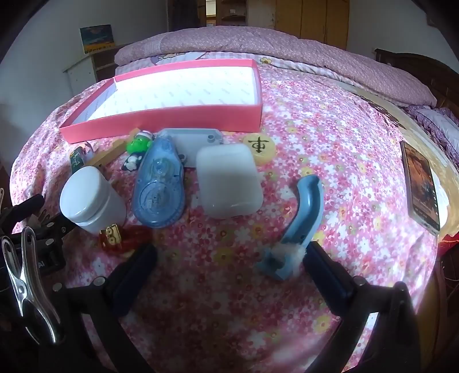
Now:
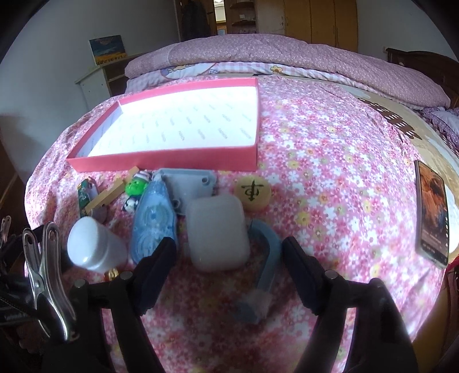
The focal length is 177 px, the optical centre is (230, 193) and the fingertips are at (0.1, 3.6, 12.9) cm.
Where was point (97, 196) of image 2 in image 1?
[94, 157]
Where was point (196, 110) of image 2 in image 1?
[194, 85]
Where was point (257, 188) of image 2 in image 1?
[263, 143]
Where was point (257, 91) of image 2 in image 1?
[254, 68]
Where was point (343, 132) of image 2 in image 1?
[334, 109]
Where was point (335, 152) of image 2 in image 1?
[329, 123]
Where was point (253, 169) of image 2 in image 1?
[256, 130]
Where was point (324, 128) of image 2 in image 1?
[317, 105]
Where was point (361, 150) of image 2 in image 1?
[351, 125]
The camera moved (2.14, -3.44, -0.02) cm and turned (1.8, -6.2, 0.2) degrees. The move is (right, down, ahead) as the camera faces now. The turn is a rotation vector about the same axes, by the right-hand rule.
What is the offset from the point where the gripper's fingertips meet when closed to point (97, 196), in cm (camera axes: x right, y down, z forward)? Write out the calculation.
Same point in image 1: (94, 157)
Lens distortion: too large to triangulate
Estimated depth ≈ 14.7 cm
Right of the camera ≈ -13.8 cm
Down from the camera ≈ 0.3 cm
Offset = (right, down, depth) - fingertips = (-13.8, 0.3, 14.7) - (0.1, 3.6, 12.9) = (-13.9, -3.3, 1.8) cm
Would the fingertips close on that exact spot? no
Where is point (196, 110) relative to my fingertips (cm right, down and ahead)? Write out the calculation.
Same point in image 1: (194, 85)
Lens distortion: too large to triangulate
Estimated depth ≈ 24.3 cm
Right of the camera ≈ -5.1 cm
Down from the camera ≈ -12.4 cm
Offset = (right, down, depth) - fingertips = (-5.1, -12.4, 24.3) - (0.1, 3.6, 12.9) = (-5.2, -16.0, 11.4) cm
Would the fingertips close on that exact spot? no
